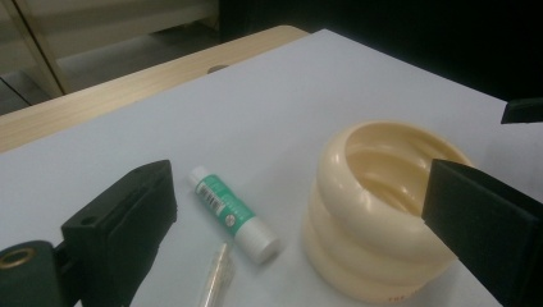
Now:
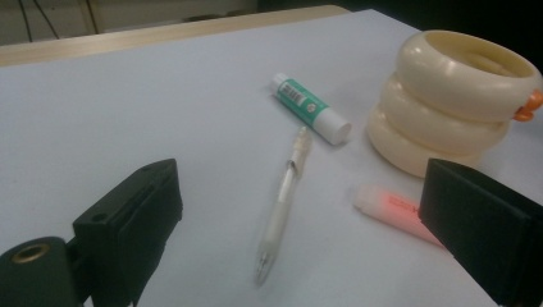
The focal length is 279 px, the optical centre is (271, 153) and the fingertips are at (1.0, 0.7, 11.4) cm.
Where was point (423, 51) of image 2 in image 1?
[341, 163]
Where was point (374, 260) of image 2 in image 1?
out of view
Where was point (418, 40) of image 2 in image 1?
[341, 141]
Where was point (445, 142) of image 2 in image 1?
[380, 279]
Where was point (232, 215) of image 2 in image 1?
out of view
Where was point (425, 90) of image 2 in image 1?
[349, 226]
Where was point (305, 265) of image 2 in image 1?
out of view
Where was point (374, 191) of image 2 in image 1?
out of view
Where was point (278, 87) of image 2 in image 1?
[195, 188]
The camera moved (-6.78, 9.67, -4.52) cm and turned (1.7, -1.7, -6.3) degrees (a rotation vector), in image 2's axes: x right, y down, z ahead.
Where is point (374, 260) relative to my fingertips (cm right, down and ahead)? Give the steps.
In image 1: out of view, so can't triangulate
Depth ~ 18.3 cm
Right of the camera = (x - centre x) * depth / focal length = (374 - 271) * 18.3 / 279 = 6.8 cm
Down from the camera = (y - centre y) * depth / focal length = (260 - 153) * 18.3 / 279 = 7.0 cm
From the fingertips = (right, down, depth) - fingertips = (6.8, 7.0, 18.3) - (1.0, 0.7, 11.4) = (5.8, 6.3, 6.9) cm
Would the fingertips close on that exact spot? no
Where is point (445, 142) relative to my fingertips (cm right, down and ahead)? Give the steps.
In image 1: (380, 279)
Lens distortion: small
With the camera's turn undone = (380, 279) rotated by (-1.7, 1.7, 6.3) degrees = (376, 303)
Parallax in y = 303 - 142 = 161 px
Pixels from centre = 303 - 153 = 150 px
Depth = (focal length * move down - pixels from centre * move ahead) / parallax = (279 * 9.67 - 150 * (-4.52)) / 161 = (2697.93 - (-678)) / 161 = 3375.93 / 161 = 21.0 cm
Right of the camera = (x - centre x) * depth / focal length = (445 - 271) * 21.0 / 279 = 13.1 cm
Down from the camera = (y - centre y) * depth / focal length = (142 - 153) * 21.0 / 279 = -0.8 cm
From the fingertips = (right, down, depth) - fingertips = (13.1, -0.8, 21.0) - (1.0, 0.7, 11.4) = (12.1, -1.5, 9.6) cm
Would the fingertips close on that exact spot? no
